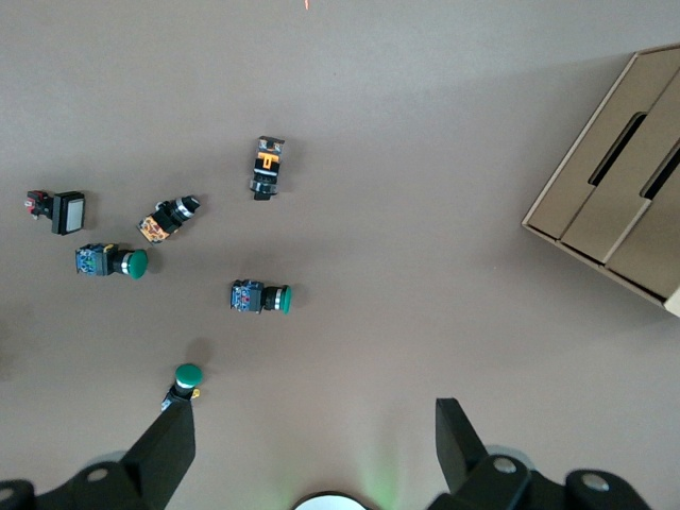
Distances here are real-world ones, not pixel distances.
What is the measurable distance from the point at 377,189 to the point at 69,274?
43.3 centimetres

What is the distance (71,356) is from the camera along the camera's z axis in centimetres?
59.8

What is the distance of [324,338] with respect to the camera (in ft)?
1.992

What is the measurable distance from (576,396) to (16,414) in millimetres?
883

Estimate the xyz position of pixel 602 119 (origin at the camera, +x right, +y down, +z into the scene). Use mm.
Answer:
(317, -167, 495)

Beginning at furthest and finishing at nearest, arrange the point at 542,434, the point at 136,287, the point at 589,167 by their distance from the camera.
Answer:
the point at 542,434
the point at 136,287
the point at 589,167

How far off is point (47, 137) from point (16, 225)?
12.8 centimetres

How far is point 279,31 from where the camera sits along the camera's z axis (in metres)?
0.471

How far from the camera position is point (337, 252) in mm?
563

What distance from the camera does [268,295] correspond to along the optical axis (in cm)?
55.6

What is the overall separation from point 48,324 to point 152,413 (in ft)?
0.660

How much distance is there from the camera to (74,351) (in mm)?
596

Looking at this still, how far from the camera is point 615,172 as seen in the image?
0.437 metres

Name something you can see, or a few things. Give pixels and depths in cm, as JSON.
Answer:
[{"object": "green-capped push buttons", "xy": [259, 296], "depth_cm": 54.8}]

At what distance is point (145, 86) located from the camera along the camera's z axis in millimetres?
483

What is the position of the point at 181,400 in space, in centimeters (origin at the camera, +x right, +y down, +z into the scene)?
(-23.5, 20.9, 59.5)

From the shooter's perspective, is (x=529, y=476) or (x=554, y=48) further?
(x=554, y=48)
